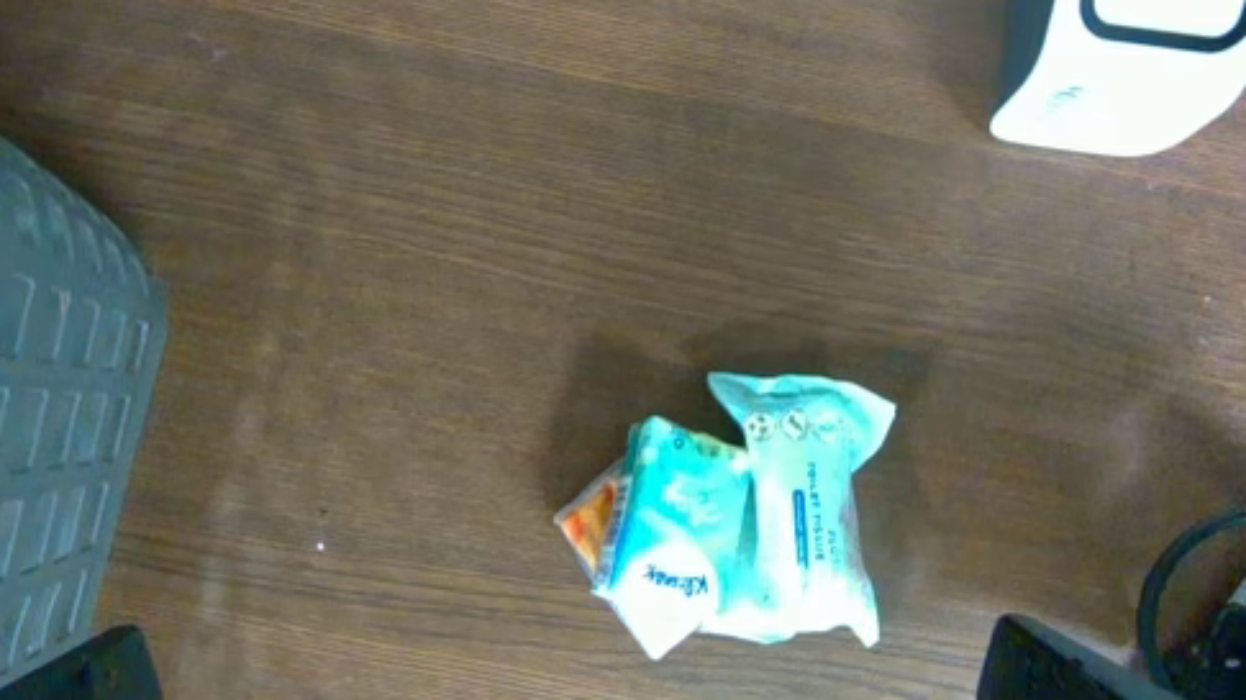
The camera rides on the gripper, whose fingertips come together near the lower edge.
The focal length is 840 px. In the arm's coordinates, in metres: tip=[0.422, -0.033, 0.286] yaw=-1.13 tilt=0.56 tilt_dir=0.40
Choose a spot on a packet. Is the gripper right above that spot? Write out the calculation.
Packet: at (816, 421)
Spot straight below the gripper: (557, 515)
Gap right in the picture ≈ 0.109 m
Gap up in the picture ≈ 0.041 m
Picture right, in the arm's axes = (cos(yaw), sin(yaw)) = (cos(-1.13), sin(-1.13)) = (0.427, -0.904)
Picture up, in the arm's axes = (-sin(yaw), cos(yaw)) = (0.904, 0.427)
Move = gap right × picture right + gap up × picture up = 0.109 × (0.427, -0.904) + 0.041 × (0.904, 0.427) = (0.084, -0.081) m
Target = tip + move = (0.422, -0.033) + (0.084, -0.081) = (0.506, -0.114) m
Distance to move = √(0.084² + (-0.081)²) = 0.117 m
Lined up (within 0.02 m)? 0.117 ≥ 0.02, so no
